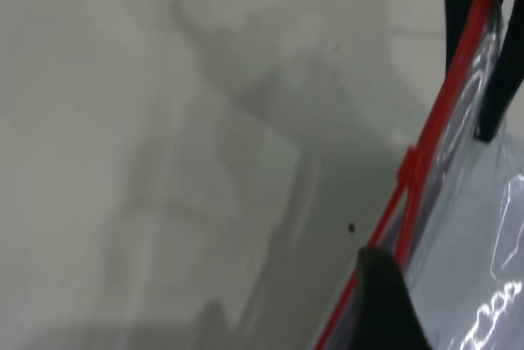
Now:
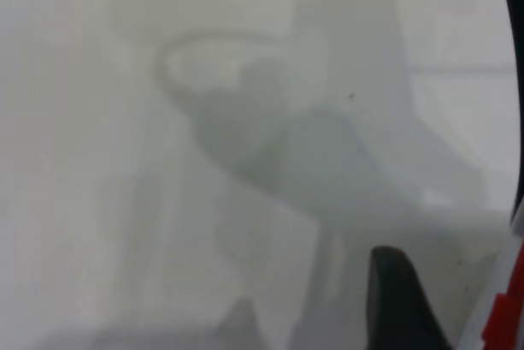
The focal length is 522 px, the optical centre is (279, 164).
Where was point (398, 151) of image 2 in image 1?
[373, 97]
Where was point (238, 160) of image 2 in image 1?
[236, 91]
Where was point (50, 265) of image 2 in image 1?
[77, 157]
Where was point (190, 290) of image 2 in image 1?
[189, 188]
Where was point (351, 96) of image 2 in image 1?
[338, 47]
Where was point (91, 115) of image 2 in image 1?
[116, 42]
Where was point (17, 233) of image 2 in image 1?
[52, 130]
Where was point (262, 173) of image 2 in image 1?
[256, 103]
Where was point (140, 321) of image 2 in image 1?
[148, 207]
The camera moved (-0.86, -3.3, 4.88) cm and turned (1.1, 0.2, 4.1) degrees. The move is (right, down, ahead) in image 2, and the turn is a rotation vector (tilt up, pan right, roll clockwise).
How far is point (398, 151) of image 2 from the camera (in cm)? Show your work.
In image 1: (373, 97)
Lens distortion: small
Without the rotation = (373, 97) rotated by (-1.1, -0.2, -4.1) degrees = (366, 101)
Disparity in y = 101 - 151 = -50 px
Pixels from centre = 101 - 164 = -63 px
Depth = (focal length * move down - pixels from centre * move ahead) / disparity = (522 * (-3.3) - (-63) * 4.88) / (-50) = (-1722.6 - (-307.44)) / (-50) = -1415.16 / (-50) = 28.3 cm
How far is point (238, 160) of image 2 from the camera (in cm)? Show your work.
In image 1: (236, 91)
Lens distortion: small
Without the rotation = (236, 91) rotated by (-1.1, -0.2, -4.1) degrees = (230, 104)
Disparity in y = 104 - 160 = -56 px
Pixels from centre = 104 - 164 = -60 px
Depth = (focal length * move down - pixels from centre * move ahead) / disparity = (522 * (-3.3) - (-60) * 4.88) / (-56) = (-1722.6 - (-292.8)) / (-56) = -1429.8 / (-56) = 25.5 cm
